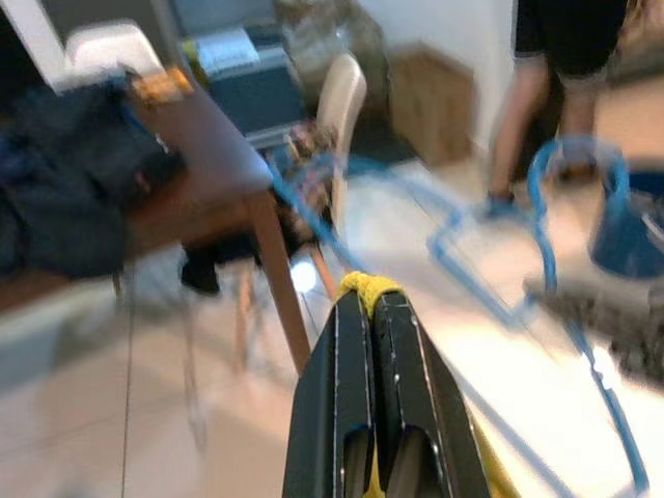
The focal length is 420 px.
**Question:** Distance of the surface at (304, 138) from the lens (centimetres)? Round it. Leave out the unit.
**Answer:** 99

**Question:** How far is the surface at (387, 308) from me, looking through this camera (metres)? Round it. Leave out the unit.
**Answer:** 0.09

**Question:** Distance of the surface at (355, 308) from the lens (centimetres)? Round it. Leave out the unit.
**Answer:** 9

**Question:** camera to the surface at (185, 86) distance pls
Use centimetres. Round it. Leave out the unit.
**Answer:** 106

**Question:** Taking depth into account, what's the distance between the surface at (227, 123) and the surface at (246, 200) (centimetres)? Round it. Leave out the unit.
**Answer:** 28

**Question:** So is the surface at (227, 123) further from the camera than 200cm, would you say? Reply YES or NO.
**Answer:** NO

